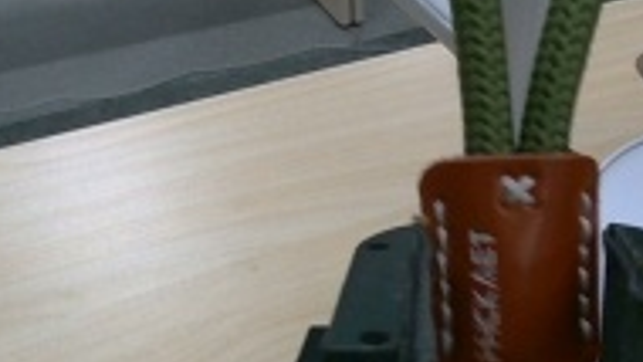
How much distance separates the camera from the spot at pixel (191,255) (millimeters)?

Estimated at 305 mm.

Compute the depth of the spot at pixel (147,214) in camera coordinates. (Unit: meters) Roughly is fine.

Approximately 0.33 m.

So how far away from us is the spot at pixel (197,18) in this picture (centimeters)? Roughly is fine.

181 cm.

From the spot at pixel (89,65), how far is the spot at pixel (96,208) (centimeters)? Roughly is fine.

142 cm

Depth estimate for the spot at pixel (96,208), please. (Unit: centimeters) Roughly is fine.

That's 33 cm.

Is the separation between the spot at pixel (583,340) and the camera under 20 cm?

Yes.

